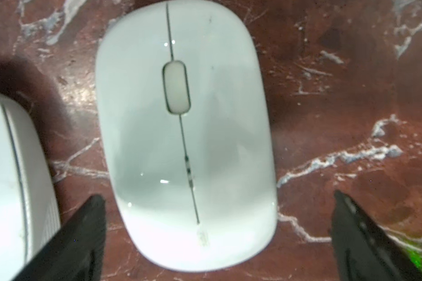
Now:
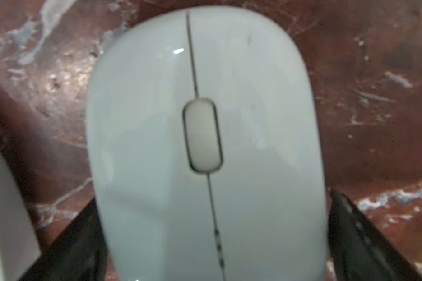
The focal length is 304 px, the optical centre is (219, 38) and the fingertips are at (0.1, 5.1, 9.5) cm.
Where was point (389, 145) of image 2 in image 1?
[331, 111]
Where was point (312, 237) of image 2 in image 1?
[260, 170]
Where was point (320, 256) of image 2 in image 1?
[267, 185]
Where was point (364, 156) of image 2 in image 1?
[311, 121]
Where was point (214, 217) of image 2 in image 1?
[184, 147]
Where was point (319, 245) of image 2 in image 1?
[265, 176]
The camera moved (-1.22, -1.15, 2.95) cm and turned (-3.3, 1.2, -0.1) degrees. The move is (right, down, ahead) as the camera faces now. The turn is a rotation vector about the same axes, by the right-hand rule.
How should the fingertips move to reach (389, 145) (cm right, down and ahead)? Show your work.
Match in image 1: (331, 111)
Lens distortion: small
Without the rotation = (331, 111) rotated by (3.3, -1.2, 0.1) degrees = (322, 92)
Disparity in x = 322 − 389 = -67 px
Pixels from centre = 322 − 219 = 103 px
Depth = (focal length × move right − pixels from centre × move ahead) ÷ disparity = (304 × (-1.22) − 103 × 2.95) ÷ (-67) = (-370.88 − 303.85) ÷ (-67) = -674.73 ÷ (-67) = 10.1 cm
Right of the camera ≈ 5.7 cm
Down from the camera ≈ 3.3 cm
Offset = (right, down, depth) − fingertips = (5.7, 3.3, 10.1) − (0.1, 5.1, 9.5) = (5.6, -1.8, 0.6) cm
If I closed now, would that point be between the fingertips? no
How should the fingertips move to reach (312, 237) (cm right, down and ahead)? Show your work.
Match in image 1: (260, 170)
Lens distortion: small
Without the rotation = (260, 170) rotated by (3.3, -1.2, 0.1) degrees = (252, 149)
Disparity in y = 149 − 237 = -88 px
Pixels from centre = 149 − 38 = 111 px
Depth = (focal length × move down − pixels from centre × move ahead) ÷ disparity = (304 × (-1.15) − 111 × 2.95) ÷ (-88) = (-349.6 − 327.45) ÷ (-88) = -677.05 ÷ (-88) = 7.7 cm
Right of the camera ≈ 2.4 cm
Down from the camera ≈ 4.7 cm
Offset = (right, down, depth) − fingertips = (2.4, 4.7, 7.7) − (0.1, 5.1, 9.5) = (2.3, -0.4, -1.8) cm
If I closed now, would that point be between the fingertips? maybe
